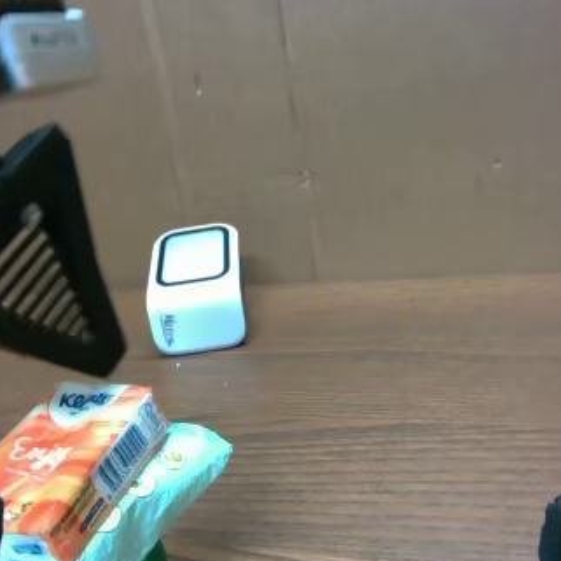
<question>6.5 inches forward along the gripper axis — would that still leave it short of the snack bag at (62, 465)? Write 1 for yes and 0 for no.</question>
<answer>0</answer>
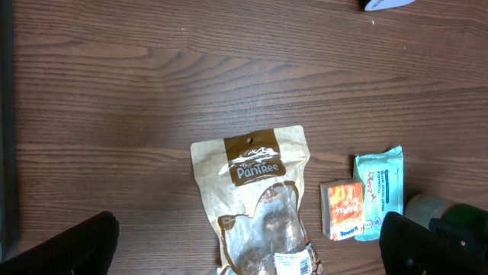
<question>3.5 inches forward along the gripper axis — would that still leave it short of the snack packet at (248, 165)? Write 1 for yes and 0 for no.</question>
<answer>1</answer>
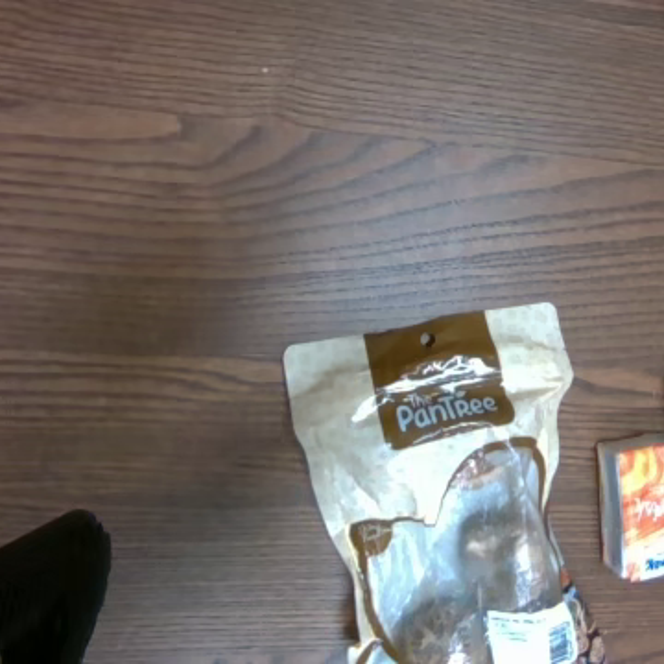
<question>5 inches forward along the gripper axis — would that still leave it short of the snack packet at (423, 399)? Write 1 for yes and 0 for no.</question>
<answer>1</answer>
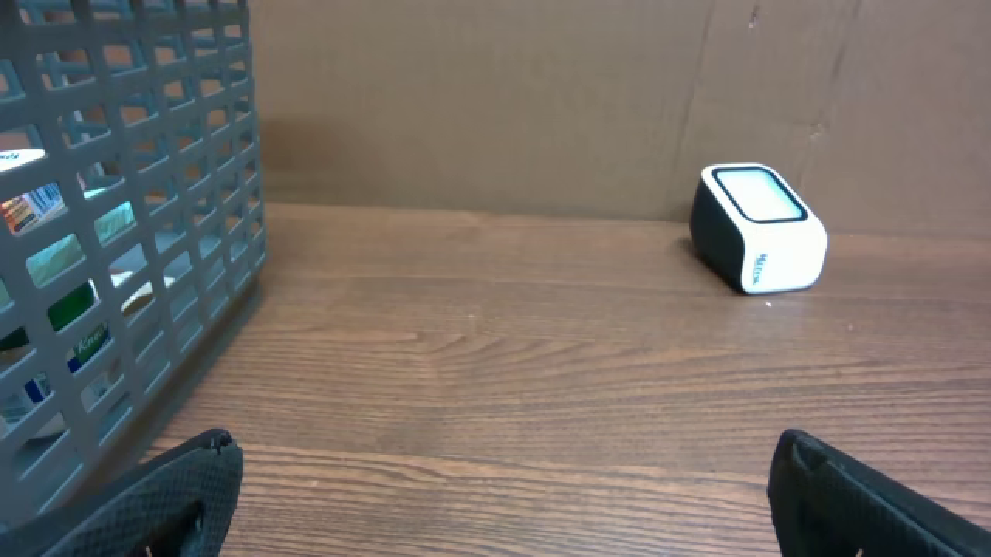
<question>5 inches forward along the gripper axis — would that still leave it short of the grey basket at (129, 84)? Write 1 for yes and 0 for no.</question>
<answer>1</answer>
